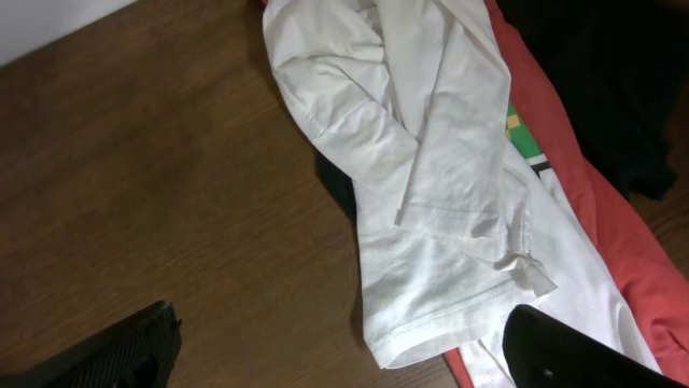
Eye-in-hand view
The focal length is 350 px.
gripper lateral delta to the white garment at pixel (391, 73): 3.7 cm to the right
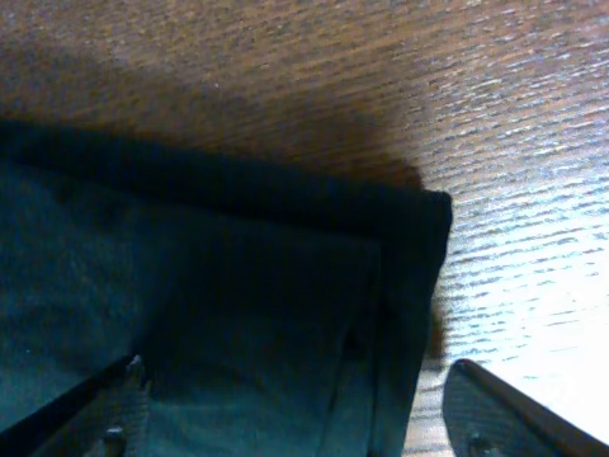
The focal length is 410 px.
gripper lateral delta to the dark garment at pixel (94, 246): 4.9 cm to the left
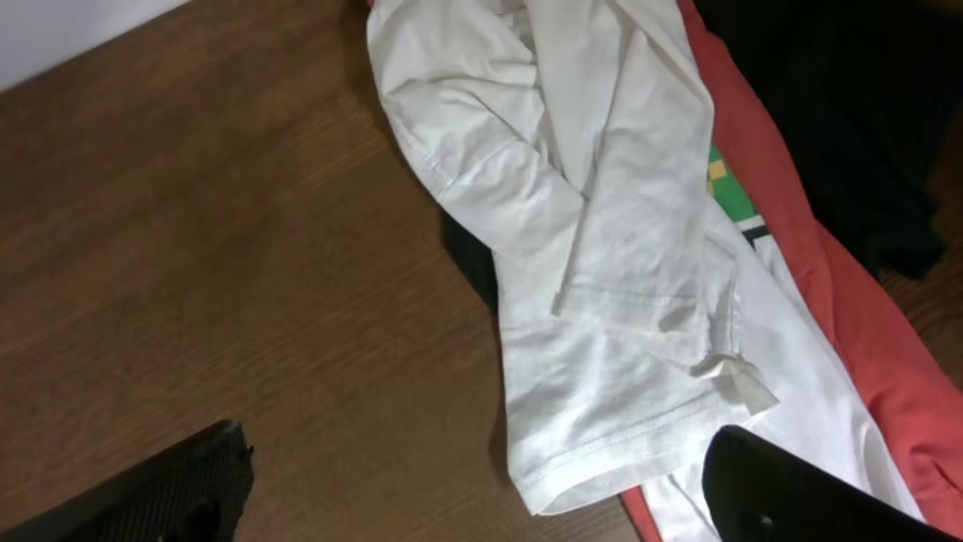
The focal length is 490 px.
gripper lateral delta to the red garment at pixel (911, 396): 23.6 cm to the right
